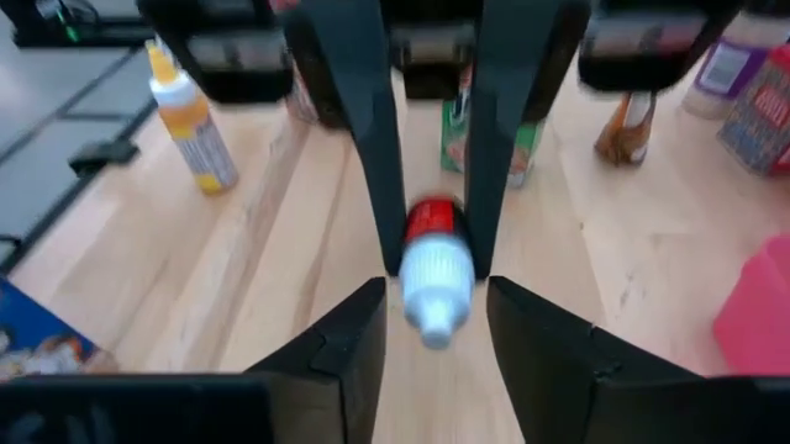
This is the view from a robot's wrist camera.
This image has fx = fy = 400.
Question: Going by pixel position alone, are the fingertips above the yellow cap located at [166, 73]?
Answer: no

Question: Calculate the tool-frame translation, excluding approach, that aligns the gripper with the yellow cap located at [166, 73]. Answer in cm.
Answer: 17.3 cm to the left, then 5.8 cm up

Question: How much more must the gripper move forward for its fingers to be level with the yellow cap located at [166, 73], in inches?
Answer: 7.9 in

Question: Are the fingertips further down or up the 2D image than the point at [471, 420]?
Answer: up

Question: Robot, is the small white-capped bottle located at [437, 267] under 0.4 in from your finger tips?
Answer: no

